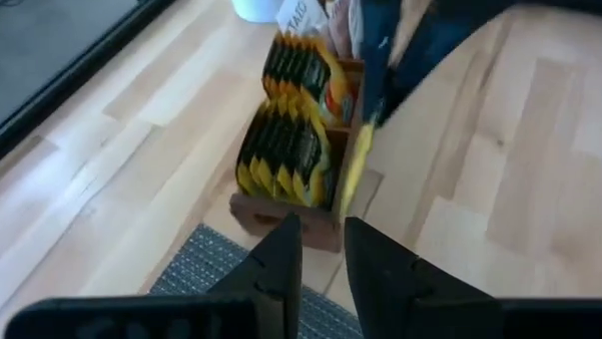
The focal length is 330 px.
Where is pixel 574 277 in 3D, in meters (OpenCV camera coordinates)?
(0.199, 0.078, 0.235)

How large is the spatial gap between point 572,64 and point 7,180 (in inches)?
23.65

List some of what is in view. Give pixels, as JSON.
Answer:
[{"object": "wooden tray", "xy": [305, 219]}]

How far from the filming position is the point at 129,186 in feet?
1.029

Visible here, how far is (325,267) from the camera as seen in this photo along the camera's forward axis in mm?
256

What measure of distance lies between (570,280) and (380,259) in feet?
0.805

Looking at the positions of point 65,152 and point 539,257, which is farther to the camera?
point 65,152

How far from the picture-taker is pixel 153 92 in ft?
1.237

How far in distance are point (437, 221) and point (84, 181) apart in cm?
33.6

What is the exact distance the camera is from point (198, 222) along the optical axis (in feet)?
0.941

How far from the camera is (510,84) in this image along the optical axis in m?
0.333

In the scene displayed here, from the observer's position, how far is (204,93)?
368mm

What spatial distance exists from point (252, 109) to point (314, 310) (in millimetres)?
210

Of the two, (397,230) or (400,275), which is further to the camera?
(397,230)

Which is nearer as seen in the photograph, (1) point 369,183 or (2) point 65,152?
(1) point 369,183

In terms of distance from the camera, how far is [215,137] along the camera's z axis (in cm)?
33.4

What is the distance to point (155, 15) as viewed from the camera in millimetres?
453

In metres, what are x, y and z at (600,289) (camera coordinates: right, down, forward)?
(0.212, 0.085, 0.229)
